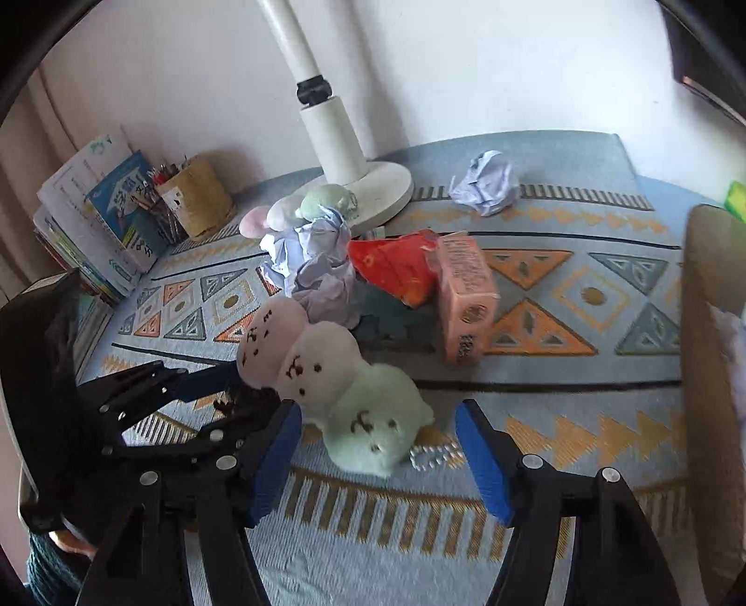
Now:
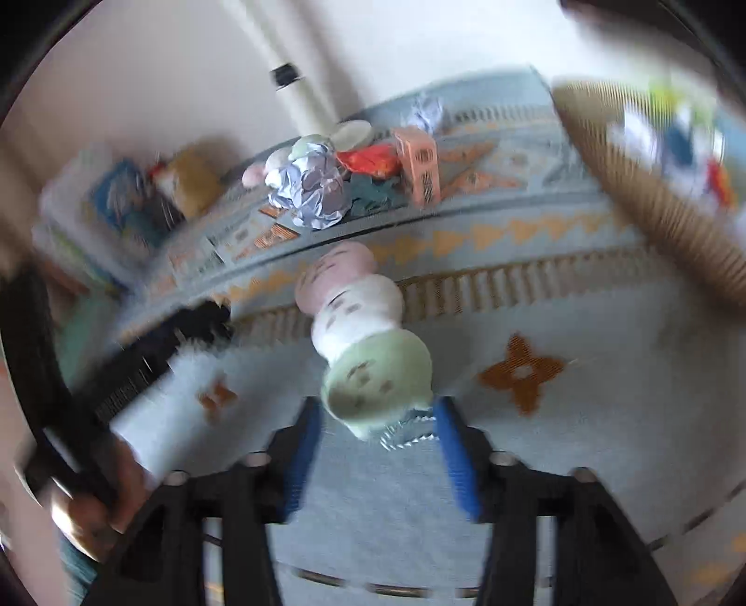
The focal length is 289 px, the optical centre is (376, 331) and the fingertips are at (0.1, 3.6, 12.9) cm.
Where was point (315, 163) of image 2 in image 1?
[320, 247]
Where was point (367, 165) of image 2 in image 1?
[390, 279]
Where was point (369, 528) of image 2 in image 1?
out of view
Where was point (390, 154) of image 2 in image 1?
[425, 269]
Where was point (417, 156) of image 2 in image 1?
[462, 314]
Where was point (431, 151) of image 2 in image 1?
[485, 308]
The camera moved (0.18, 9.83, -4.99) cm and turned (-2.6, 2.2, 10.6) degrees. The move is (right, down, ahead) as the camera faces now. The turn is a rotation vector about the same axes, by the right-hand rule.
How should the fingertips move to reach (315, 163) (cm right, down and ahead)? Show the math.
Same point in image 1: (320, 247)
Lens distortion: too large to triangulate
Depth ≈ 23.7 cm
Right of the camera ≈ -5.8 cm
Down from the camera ≈ -16.0 cm
From the fingertips = (right, down, depth) - fingertips = (-5.8, -16.0, 23.7) - (0.1, 3.6, 12.9) = (-5.9, -19.6, 10.8) cm
Is that point where the fingertips would close? no
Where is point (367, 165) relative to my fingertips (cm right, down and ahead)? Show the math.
Same point in image 1: (390, 279)
Lens distortion: too large to triangulate
Depth ≈ 19.4 cm
Right of the camera ≈ -0.7 cm
Down from the camera ≈ -12.7 cm
From the fingertips = (right, down, depth) - fingertips = (-0.7, -12.7, 19.4) - (0.1, 3.6, 12.9) = (-0.8, -16.3, 6.5) cm
Is that point where the fingertips would close? no
